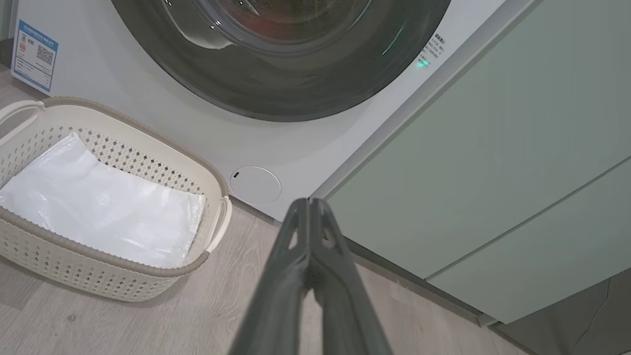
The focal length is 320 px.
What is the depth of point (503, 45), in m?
0.49
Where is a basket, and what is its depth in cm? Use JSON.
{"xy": [70, 263], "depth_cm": 37.6}
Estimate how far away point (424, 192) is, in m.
0.69
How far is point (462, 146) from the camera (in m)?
0.61
